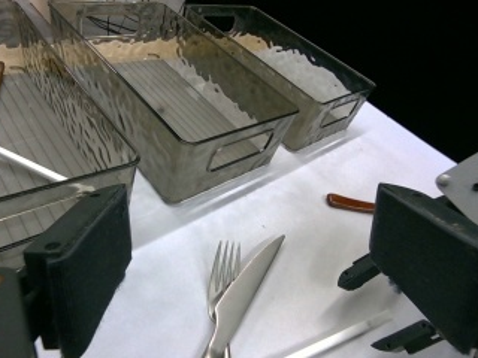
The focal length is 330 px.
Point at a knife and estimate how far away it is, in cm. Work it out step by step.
Location: (238, 297)
Opposite edges: (227, 288), (252, 300)
Size in pixels = √((252 - 227)² + (300 - 288)²) = 28 px
True size ≈ 2.2 cm
Distance from the camera = focal length · true size / size in pixels = 330 · 2.2 / 28 = 25.9 cm
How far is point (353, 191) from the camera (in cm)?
39.8
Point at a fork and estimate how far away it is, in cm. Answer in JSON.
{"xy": [226, 264], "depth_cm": 27.0}
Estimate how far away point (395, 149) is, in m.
0.505
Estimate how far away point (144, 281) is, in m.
0.243
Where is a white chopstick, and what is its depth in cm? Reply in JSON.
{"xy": [26, 163], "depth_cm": 27.1}
